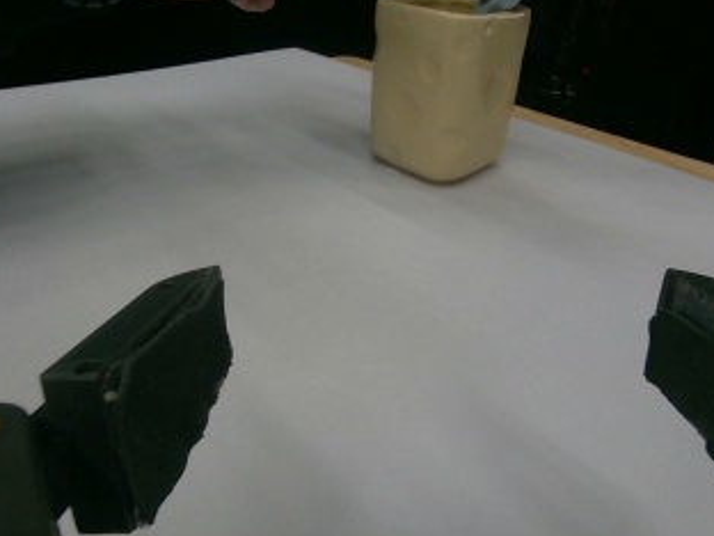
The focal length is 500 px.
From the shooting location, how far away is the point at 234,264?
0.883ft

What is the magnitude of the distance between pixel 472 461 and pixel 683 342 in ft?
0.372

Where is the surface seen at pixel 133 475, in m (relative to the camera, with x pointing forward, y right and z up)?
(0.066, -0.029, -0.027)

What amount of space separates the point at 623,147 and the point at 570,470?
37.1 centimetres

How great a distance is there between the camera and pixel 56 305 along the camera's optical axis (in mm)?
240

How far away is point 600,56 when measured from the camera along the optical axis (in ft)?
5.686

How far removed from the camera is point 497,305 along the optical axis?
24.5cm

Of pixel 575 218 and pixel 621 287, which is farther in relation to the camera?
pixel 575 218

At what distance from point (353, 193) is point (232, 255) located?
0.329 feet

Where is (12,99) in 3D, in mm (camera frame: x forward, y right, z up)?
(469, -314, 154)

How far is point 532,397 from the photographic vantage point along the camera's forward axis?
198 mm

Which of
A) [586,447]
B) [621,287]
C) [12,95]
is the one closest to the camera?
[586,447]

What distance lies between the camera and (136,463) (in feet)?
0.218

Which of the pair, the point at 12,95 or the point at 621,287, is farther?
the point at 12,95

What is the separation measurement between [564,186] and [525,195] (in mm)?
39

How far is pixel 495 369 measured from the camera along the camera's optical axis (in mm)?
210

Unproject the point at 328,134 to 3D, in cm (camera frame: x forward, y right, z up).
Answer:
(42.8, -2.4, 11.5)

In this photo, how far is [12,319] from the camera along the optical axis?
0.231 metres

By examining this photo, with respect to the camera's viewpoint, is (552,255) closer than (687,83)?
Yes

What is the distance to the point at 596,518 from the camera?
0.158 m

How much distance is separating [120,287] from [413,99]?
0.684ft

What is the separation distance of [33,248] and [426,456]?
0.237m

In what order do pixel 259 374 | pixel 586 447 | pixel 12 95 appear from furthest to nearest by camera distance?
pixel 12 95 > pixel 259 374 > pixel 586 447
